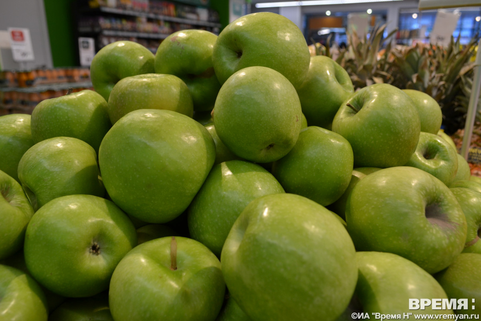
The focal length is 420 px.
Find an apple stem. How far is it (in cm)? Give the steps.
Pixel: (173, 254)
Endpoints: (173, 236), (173, 270)
Size in pixels = 270 − 236 = 34 px
Real size ≈ 2.1 cm
Distance = focal length × real size ÷ size in pixels = 420 × 2.1 ÷ 34 = 25.9 cm
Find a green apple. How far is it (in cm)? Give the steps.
Pixel: (406, 217)
Endpoints: (350, 194), (465, 240)
Size in pixels = √((465 − 350)² + (240 − 194)²) = 124 px
Real size ≈ 7.9 cm
Distance = focal length × real size ÷ size in pixels = 420 × 7.9 ÷ 124 = 26.8 cm
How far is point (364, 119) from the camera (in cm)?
31.6
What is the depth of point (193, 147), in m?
0.283
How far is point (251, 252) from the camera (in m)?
0.232
